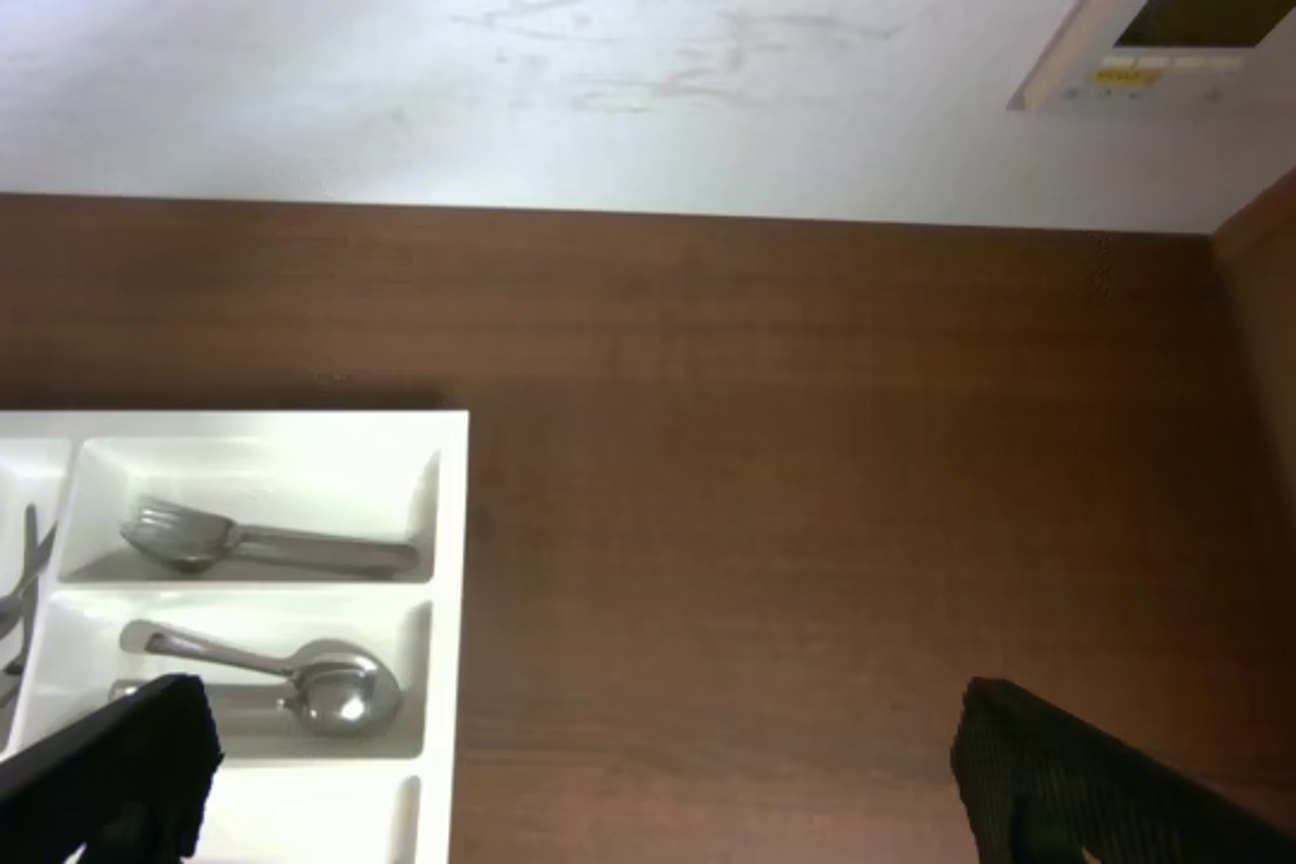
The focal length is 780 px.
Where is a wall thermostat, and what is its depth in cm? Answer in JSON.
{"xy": [1146, 56], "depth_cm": 46.5}
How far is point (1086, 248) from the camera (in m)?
0.638
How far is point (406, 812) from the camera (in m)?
0.479
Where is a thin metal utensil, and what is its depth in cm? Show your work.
Location: (190, 538)
Endpoints: (121, 526), (392, 575)
Span in the image = √((392 - 121)² + (575 - 526)²) = 275 px
Physical span ≈ 19.1 cm
Distance from the camera = focal length · physical span / span in the image = 780 · 19.1 / 275 = 54.2 cm
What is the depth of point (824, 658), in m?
0.519
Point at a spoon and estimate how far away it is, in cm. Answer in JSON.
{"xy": [339, 697], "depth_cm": 49.7}
